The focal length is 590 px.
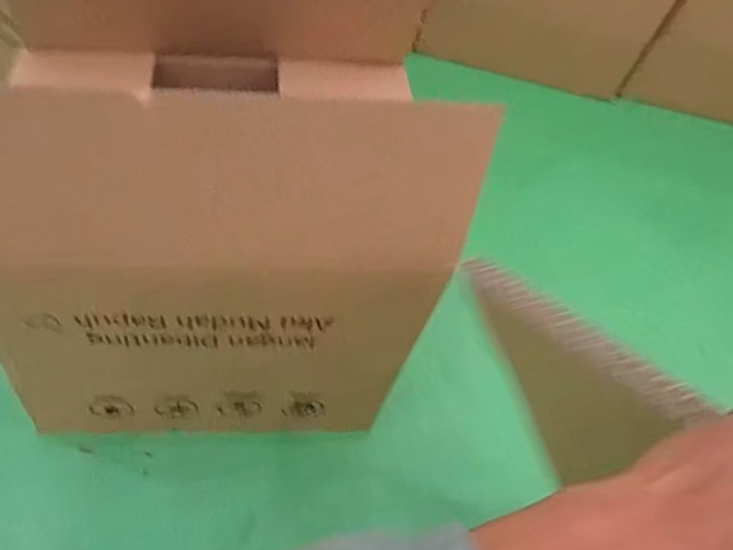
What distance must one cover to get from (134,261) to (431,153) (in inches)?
8.69

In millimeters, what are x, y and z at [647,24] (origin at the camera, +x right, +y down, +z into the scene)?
(443, -406, 1023)

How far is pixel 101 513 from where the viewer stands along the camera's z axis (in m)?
0.573

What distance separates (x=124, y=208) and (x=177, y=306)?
0.092 m

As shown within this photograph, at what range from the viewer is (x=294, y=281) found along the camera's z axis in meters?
0.440

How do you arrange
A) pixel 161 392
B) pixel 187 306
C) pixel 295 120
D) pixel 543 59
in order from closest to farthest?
pixel 295 120, pixel 187 306, pixel 161 392, pixel 543 59

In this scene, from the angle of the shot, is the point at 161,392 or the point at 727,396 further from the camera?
the point at 727,396

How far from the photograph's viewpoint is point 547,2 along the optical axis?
3.215 feet

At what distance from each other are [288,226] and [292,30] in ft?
0.723

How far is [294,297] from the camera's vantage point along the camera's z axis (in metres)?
0.450

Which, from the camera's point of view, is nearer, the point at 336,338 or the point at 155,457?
the point at 336,338

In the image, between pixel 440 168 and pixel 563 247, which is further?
pixel 563 247

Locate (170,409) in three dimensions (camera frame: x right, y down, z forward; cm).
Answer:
(-19.7, 13.5, 57.1)

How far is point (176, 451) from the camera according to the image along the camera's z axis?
0.607 metres

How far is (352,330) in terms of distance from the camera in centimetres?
47.7

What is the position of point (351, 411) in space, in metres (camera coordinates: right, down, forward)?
(-0.019, 0.138, 0.613)

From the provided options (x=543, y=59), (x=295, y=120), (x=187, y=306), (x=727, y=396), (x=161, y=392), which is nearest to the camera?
(x=295, y=120)

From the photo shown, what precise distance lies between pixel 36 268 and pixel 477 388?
0.459m

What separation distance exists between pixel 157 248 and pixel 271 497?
0.323 m

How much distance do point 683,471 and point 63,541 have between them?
561mm

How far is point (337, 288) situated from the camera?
0.446 metres

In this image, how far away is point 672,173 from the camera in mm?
969

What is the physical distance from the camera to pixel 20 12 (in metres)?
0.447
